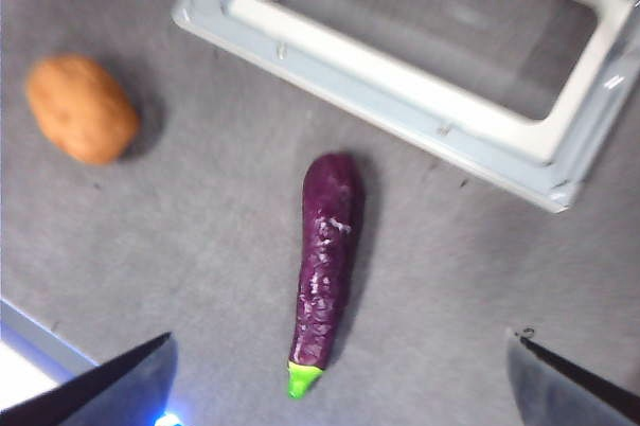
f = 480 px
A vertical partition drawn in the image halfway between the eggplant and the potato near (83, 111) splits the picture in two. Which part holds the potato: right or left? Left
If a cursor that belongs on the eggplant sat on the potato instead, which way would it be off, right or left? Left
